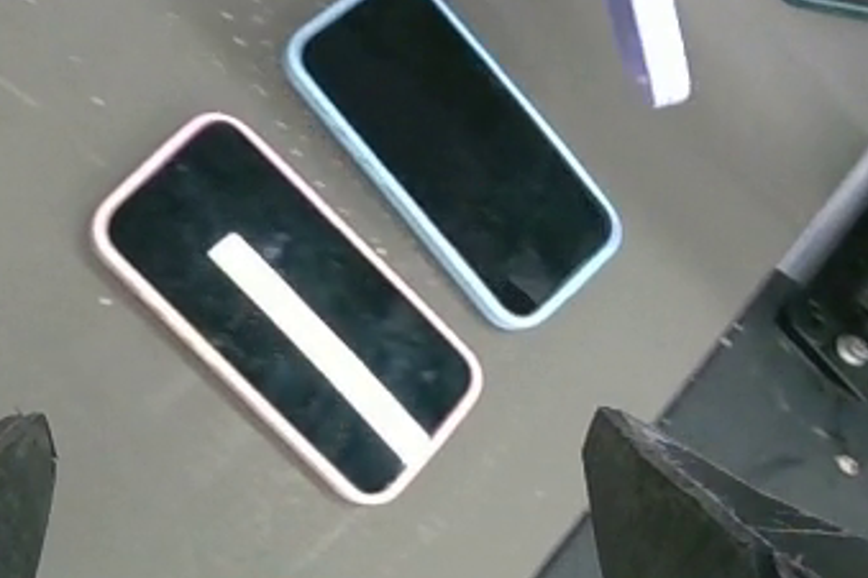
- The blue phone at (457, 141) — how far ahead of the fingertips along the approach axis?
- 240 millimetres
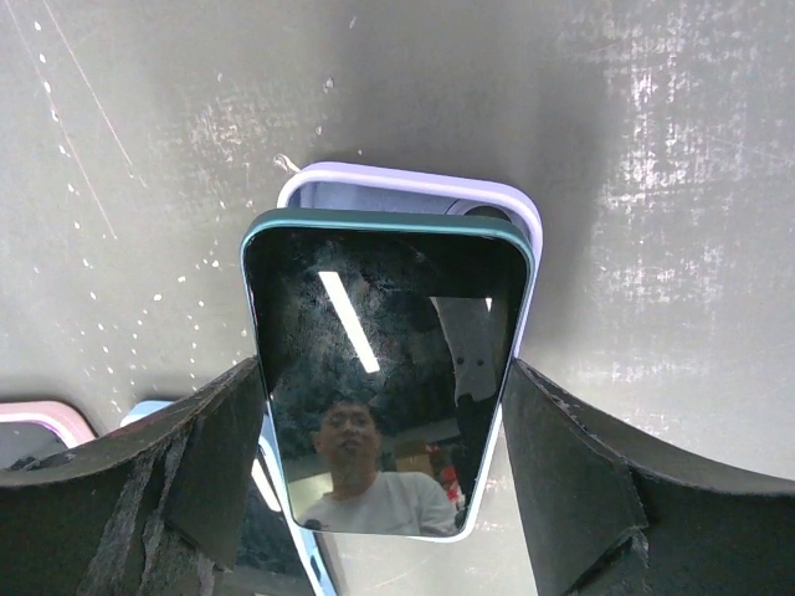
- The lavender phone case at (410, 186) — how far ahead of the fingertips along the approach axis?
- 26 millimetres
